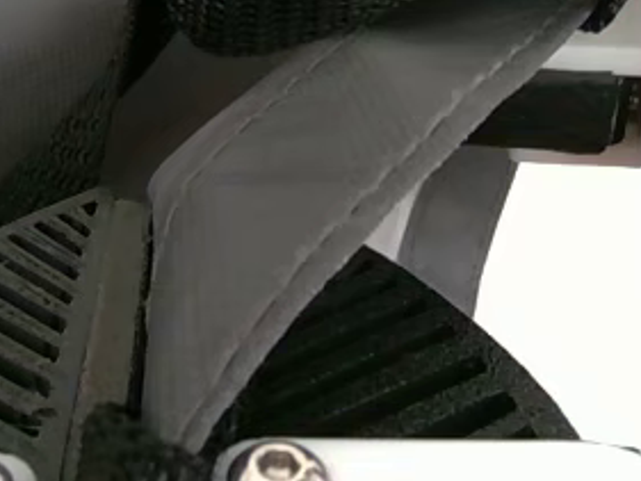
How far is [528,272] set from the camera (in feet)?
1.486

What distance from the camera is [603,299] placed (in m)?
0.474

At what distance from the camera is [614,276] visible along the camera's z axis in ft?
1.585

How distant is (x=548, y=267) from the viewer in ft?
1.511
